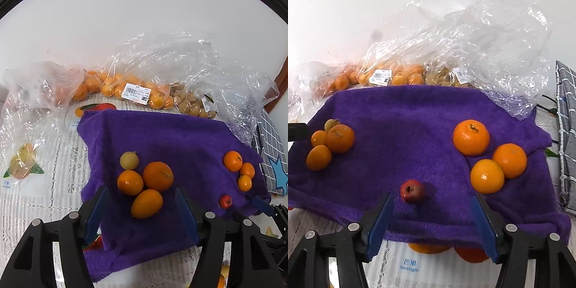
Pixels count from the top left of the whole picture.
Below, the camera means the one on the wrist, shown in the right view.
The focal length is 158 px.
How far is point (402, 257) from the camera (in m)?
0.122
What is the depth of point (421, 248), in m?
0.127
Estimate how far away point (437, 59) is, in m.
0.275
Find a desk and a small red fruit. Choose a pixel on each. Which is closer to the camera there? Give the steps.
Desk: at (442, 284), depth ≈ 10.4 cm
Small red fruit: at (412, 191), depth ≈ 13.9 cm
Comparison: 10.4 < 13.9
Answer: desk
